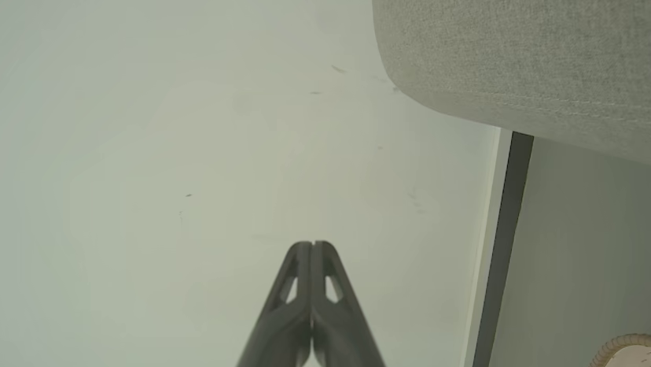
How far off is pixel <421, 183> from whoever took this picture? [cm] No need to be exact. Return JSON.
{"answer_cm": 68}
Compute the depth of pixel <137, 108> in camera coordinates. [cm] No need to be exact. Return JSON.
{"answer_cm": 59}
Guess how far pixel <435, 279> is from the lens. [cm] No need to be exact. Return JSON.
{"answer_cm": 74}
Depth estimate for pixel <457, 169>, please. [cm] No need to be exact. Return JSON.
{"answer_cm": 68}
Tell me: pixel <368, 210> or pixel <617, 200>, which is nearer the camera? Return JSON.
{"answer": "pixel <617, 200>"}
